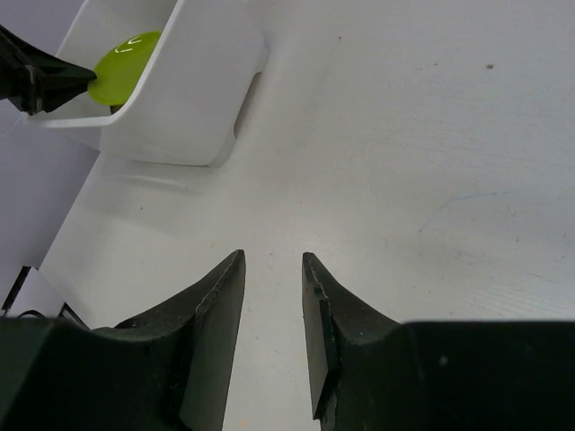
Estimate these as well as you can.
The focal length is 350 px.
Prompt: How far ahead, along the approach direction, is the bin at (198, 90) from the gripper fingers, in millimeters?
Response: Roughly 320 millimeters ahead of the tips.

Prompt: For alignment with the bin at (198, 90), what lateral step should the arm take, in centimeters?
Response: It's 10.8 centimeters left.

